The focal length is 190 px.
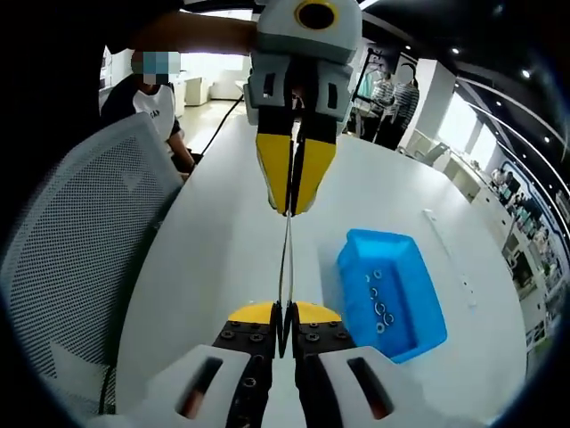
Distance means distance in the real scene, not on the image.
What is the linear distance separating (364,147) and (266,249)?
61.3cm

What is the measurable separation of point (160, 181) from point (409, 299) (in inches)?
16.81

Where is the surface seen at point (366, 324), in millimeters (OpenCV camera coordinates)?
(78, 104, 151)

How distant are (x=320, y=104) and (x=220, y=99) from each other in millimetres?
4923

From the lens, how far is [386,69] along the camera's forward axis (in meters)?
1.15

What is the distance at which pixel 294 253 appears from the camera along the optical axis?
248 mm

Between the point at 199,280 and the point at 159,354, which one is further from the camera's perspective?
the point at 199,280

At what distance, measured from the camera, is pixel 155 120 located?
547 millimetres

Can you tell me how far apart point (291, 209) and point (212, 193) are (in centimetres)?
23.1

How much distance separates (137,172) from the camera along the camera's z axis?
209 millimetres

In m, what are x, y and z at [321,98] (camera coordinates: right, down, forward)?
(0.024, -0.082, 0.110)

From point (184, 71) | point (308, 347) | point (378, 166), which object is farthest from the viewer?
point (184, 71)

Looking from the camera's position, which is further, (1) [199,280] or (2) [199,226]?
(2) [199,226]

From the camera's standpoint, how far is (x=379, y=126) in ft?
6.26

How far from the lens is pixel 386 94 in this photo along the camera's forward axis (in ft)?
4.71

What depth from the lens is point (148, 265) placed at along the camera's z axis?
0.18 m

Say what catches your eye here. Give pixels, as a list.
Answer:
- tweezers [287, 259]

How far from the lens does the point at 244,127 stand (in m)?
0.55
